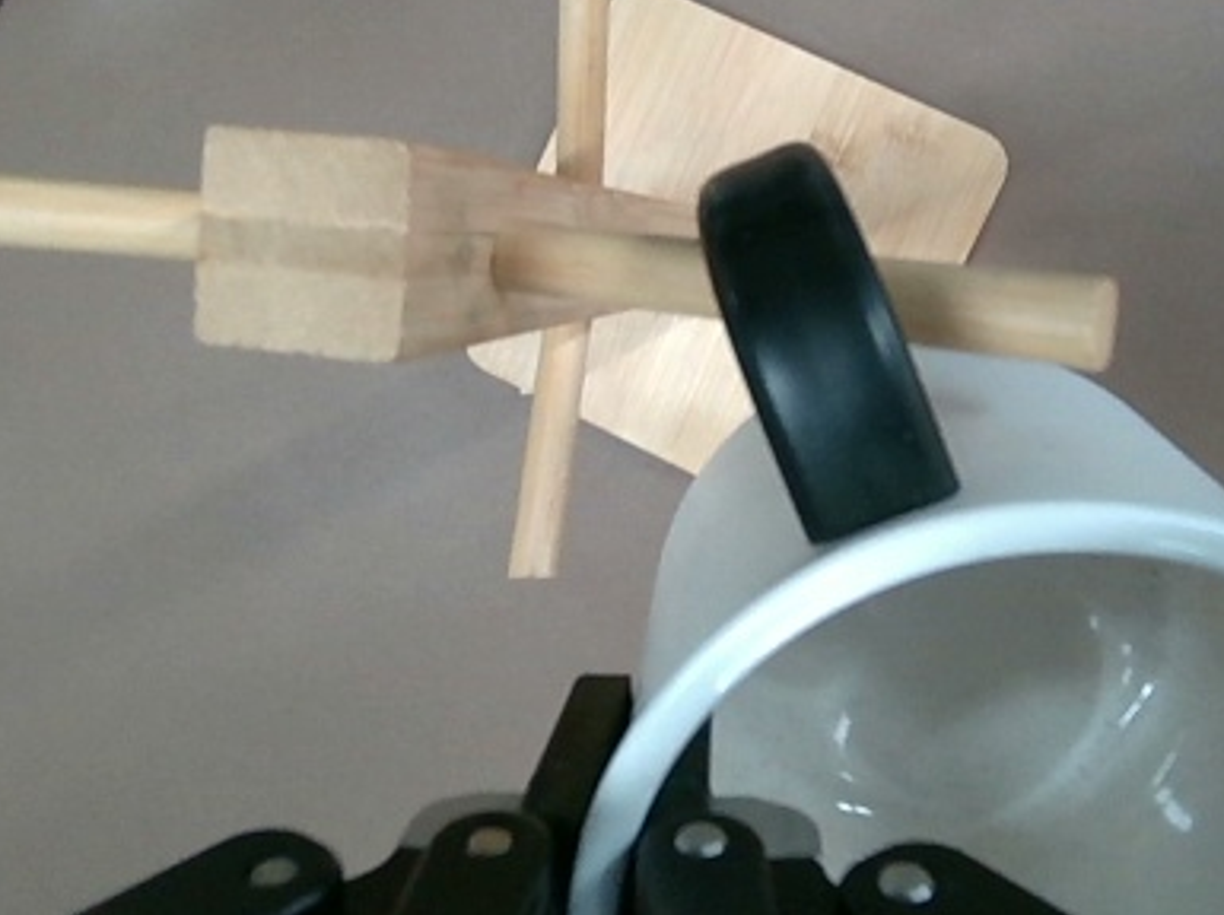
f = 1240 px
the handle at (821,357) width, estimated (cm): 1.5
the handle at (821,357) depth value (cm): 11.4
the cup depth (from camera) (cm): 19.9
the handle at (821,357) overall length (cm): 3.7
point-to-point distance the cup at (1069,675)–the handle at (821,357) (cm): 11.2
